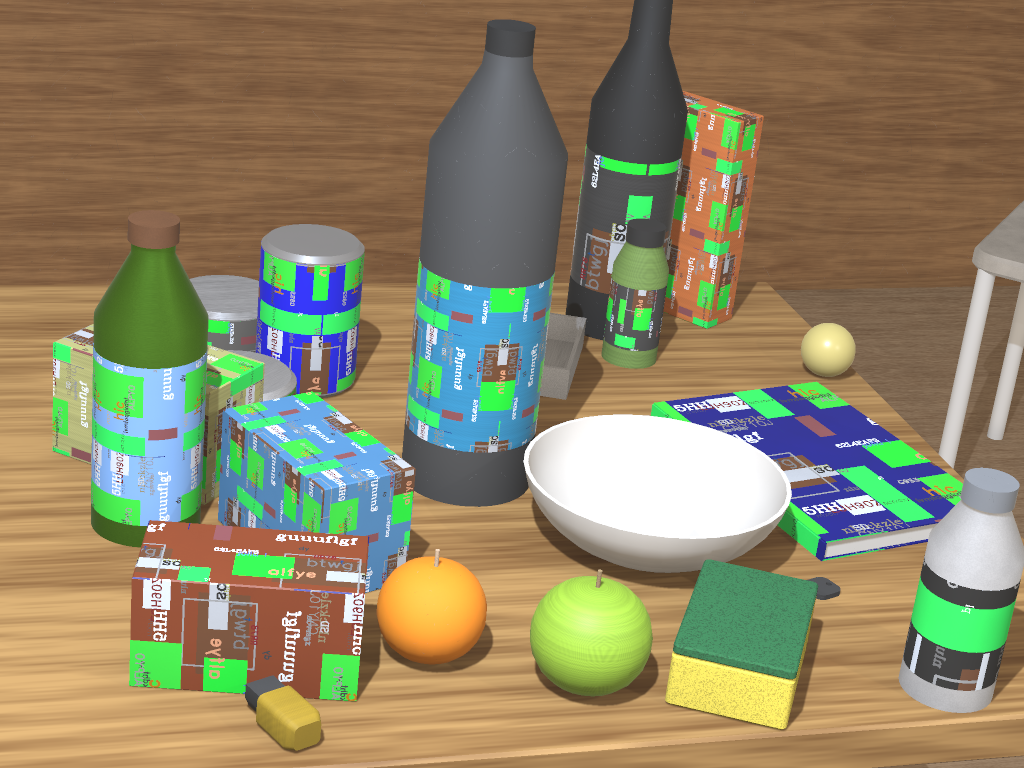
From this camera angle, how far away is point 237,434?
1.18 metres

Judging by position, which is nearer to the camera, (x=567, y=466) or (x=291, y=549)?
(x=291, y=549)

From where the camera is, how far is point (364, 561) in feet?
3.48

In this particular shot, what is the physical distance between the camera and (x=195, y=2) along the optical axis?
3431mm

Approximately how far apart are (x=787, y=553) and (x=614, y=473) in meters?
0.13

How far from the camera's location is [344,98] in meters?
3.59

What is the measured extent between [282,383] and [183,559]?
31.2cm

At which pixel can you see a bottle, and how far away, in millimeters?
(965, 597), 1078 millimeters

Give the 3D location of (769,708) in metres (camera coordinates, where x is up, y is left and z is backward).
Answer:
(-0.179, -0.142, -1.068)

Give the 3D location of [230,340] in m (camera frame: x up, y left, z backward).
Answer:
(0.032, 0.210, -1.448)

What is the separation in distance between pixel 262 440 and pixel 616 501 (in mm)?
260

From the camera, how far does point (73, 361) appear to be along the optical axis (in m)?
1.25

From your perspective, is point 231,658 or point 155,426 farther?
point 155,426

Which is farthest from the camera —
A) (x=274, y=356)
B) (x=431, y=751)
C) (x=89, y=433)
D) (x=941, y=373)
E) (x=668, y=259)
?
(x=941, y=373)

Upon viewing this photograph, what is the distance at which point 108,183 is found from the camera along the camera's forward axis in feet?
11.56

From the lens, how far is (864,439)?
1.40 meters

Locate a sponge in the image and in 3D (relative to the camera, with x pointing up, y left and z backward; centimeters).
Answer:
(742, 644), at (-14.5, -12.8, -107.6)

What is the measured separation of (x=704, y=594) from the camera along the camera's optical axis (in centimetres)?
112.2

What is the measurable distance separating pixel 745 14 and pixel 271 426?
2.75 meters
